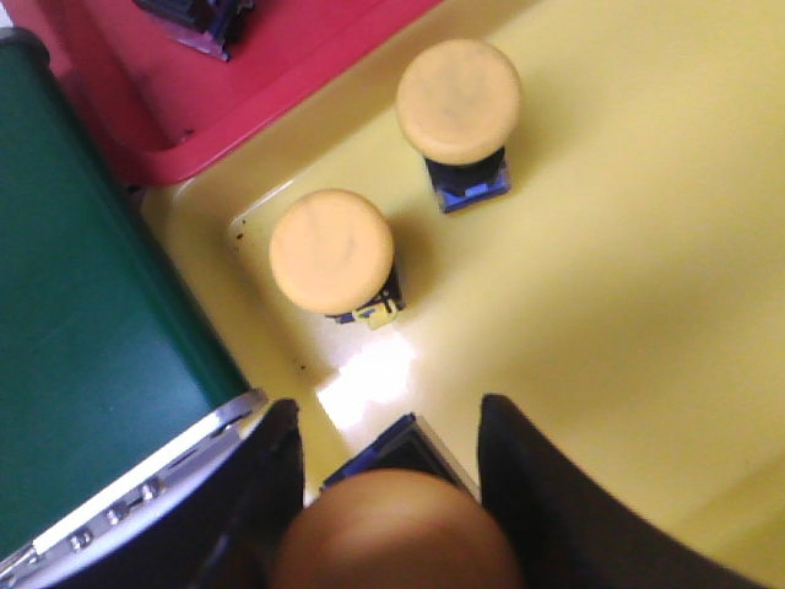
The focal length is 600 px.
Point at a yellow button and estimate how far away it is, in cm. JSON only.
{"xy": [331, 244], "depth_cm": 18.5}
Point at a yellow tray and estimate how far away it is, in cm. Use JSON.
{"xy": [606, 295], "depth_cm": 24.6}
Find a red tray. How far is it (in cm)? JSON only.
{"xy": [164, 109], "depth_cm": 27.8}
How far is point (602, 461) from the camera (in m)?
0.239
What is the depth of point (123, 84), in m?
0.274
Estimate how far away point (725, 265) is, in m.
0.241
